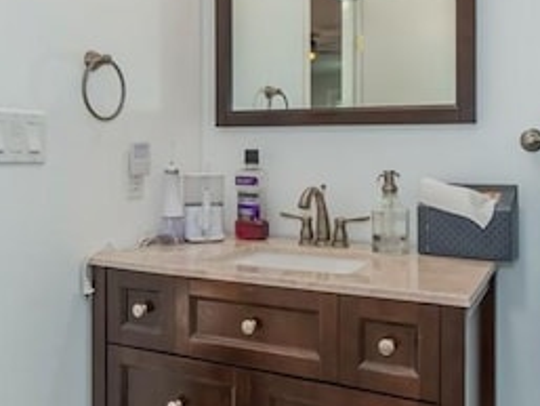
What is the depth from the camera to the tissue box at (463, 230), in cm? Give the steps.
Edge pixels: (416, 223), (519, 223)
True size parallel to the image plane ≈ 25.7 cm
Apparent size = 519 - 416 = 103 px
Focal length ≈ 590 px
Depth = focal length · true size / apparent size = 590 · 25.7 / 103 = 147.2 cm
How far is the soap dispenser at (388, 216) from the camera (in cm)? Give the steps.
Edge pixels: (390, 169), (390, 253)
True size parallel to the image plane ≈ 22.7 cm
Apparent size = 253 - 169 = 84 px
Depth = focal length · true size / apparent size = 590 · 22.7 / 84 = 159.4 cm
